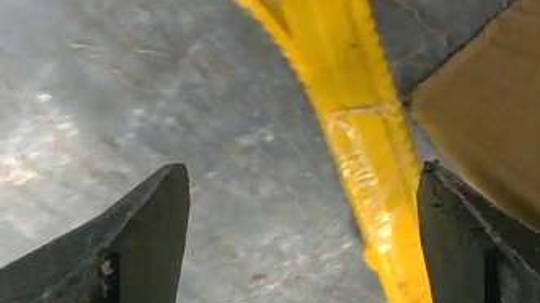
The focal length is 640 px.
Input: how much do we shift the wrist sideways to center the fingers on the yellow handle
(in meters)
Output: right by 0.003 metres
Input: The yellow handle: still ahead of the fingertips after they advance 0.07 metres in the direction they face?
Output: no
